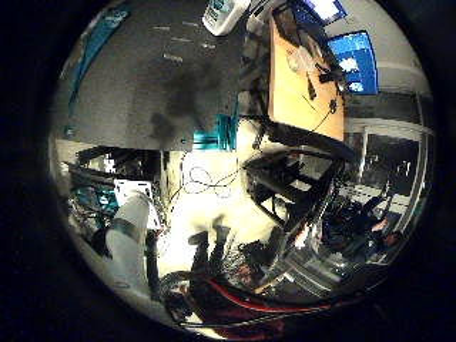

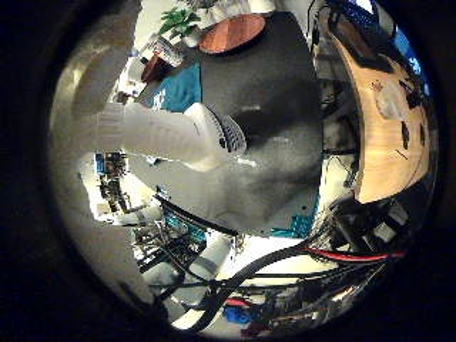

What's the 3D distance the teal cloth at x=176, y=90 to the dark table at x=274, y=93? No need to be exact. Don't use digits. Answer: thirty-four centimetres
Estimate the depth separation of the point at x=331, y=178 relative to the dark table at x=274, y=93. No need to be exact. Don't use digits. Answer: fifty-seven centimetres
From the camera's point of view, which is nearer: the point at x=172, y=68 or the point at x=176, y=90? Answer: the point at x=176, y=90
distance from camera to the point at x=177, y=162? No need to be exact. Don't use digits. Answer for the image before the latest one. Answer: ninety-one centimetres
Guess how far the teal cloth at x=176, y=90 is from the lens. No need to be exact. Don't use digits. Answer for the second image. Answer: thirty-two centimetres
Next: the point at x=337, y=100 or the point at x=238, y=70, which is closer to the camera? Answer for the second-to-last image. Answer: the point at x=238, y=70
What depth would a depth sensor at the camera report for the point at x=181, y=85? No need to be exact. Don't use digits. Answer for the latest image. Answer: thirty-two centimetres
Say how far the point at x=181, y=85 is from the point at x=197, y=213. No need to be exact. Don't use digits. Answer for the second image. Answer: forty-five centimetres
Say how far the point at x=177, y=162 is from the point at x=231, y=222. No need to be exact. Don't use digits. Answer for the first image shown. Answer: one hundred twelve centimetres
